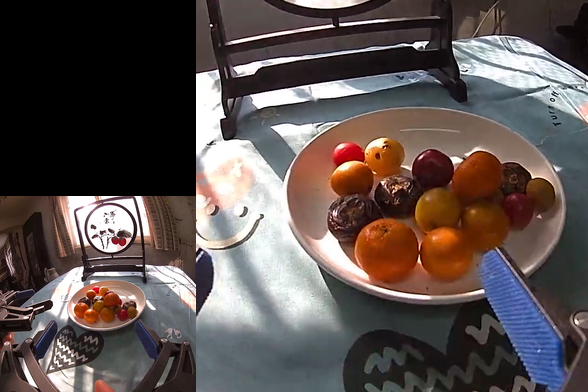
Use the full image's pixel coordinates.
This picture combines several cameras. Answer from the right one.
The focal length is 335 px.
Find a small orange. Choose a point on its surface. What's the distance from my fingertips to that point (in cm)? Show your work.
Where the fingertips would meet: at (345, 241), depth ≈ 13.1 cm
Small orange: at (350, 177), depth ≈ 29.9 cm
Forward = object depth - fingertip depth = 29.9 - 13.1 = 16.8 cm
Right of the fingertips ≈ 0.4 cm
Down from the fingertips ≈ -1.5 cm
Total distance = √(forward² + right² + down²) = √(16.8² + 0.4² + (-1.5)²) = 16.9 cm
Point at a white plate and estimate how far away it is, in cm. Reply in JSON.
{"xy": [552, 238], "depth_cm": 21.7}
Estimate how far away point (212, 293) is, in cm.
23.8
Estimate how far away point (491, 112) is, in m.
0.436
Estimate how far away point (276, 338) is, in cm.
20.8
